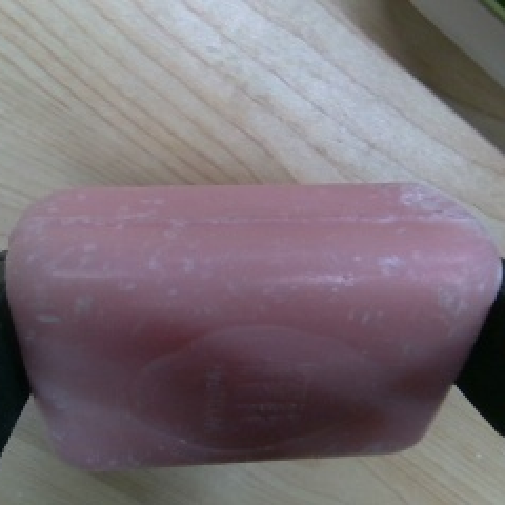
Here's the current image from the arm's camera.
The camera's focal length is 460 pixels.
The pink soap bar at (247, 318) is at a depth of 63 millimeters.
